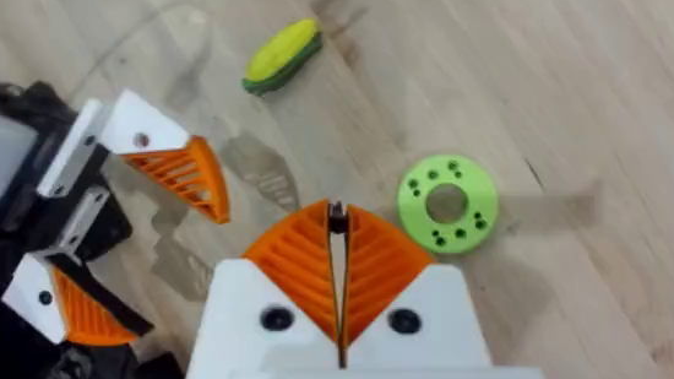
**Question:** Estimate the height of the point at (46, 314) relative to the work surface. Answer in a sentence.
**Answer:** Its height is 17.6 cm.

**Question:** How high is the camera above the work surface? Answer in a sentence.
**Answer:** The camera is at 43.5 cm.

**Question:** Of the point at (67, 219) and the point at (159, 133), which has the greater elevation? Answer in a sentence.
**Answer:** It's the point at (159, 133).

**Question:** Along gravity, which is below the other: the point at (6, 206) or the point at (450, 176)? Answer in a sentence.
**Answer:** The point at (450, 176) is lower.

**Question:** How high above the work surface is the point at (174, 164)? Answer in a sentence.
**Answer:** Its height is 17.0 cm.

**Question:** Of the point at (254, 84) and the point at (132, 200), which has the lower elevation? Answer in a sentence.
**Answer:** It's the point at (132, 200).

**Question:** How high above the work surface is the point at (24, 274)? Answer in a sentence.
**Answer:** Its height is 17.8 cm.

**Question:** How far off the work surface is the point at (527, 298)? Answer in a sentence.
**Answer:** Its height is 0.0 cm.

